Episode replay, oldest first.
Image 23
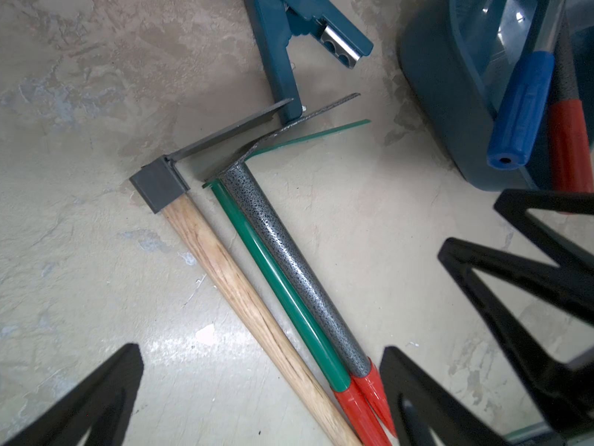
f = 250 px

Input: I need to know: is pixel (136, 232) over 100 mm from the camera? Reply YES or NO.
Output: YES.
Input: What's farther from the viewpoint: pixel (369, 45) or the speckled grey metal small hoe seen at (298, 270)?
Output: pixel (369, 45)
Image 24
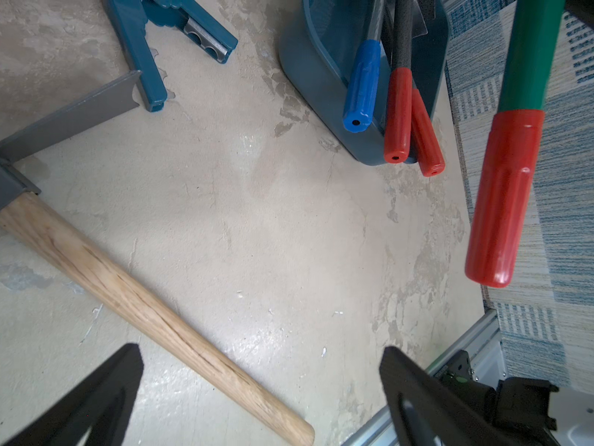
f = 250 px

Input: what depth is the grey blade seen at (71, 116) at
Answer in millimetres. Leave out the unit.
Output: 143
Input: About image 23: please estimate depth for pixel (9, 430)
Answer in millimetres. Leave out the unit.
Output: 156
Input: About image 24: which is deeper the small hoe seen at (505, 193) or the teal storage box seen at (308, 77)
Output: teal storage box
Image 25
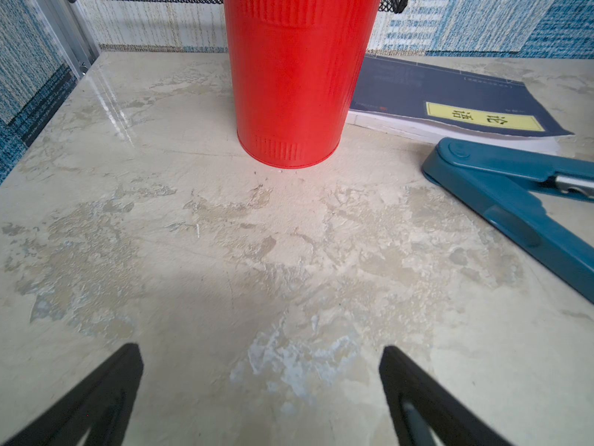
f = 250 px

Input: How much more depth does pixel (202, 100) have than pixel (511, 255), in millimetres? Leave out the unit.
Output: 61
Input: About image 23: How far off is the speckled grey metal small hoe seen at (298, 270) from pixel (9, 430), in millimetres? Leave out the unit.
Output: 236
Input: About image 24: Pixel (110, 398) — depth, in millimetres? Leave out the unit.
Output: 70
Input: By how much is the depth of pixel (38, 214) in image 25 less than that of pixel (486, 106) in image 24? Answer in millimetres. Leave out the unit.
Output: 473
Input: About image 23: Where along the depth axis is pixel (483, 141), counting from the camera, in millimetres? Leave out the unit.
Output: 286
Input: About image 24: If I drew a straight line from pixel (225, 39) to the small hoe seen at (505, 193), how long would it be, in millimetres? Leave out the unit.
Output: 265
